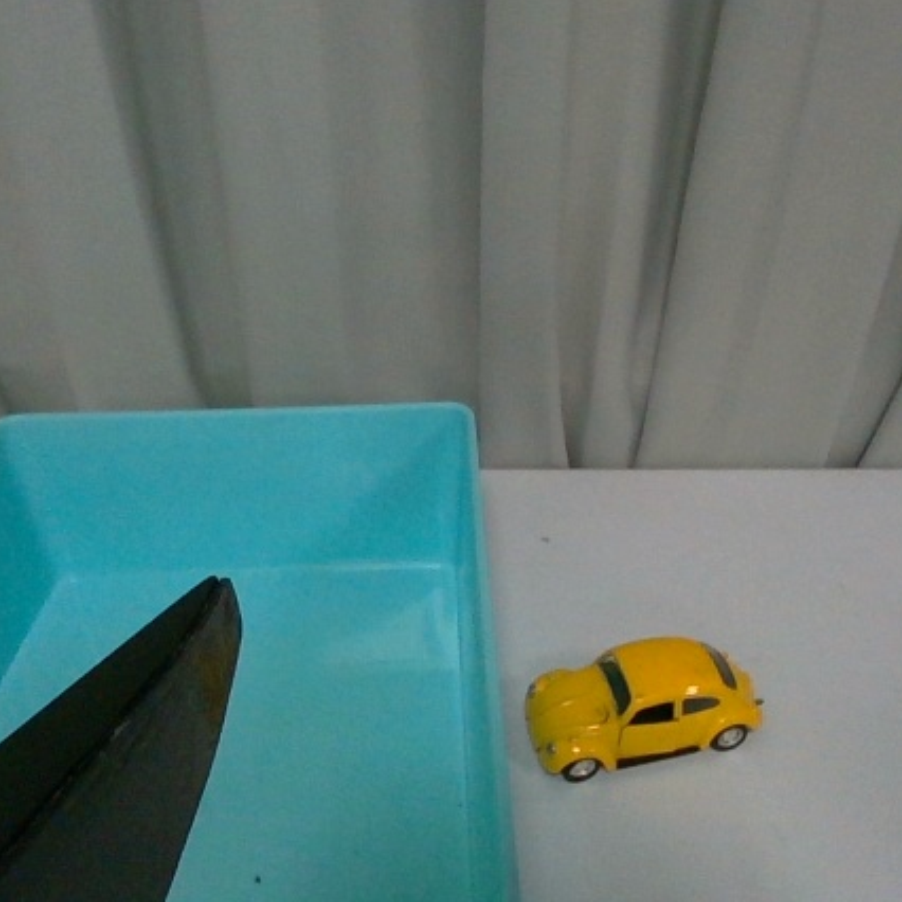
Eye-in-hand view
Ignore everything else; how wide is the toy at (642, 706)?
5.0cm
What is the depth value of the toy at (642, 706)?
36.0cm
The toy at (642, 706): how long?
10.3cm
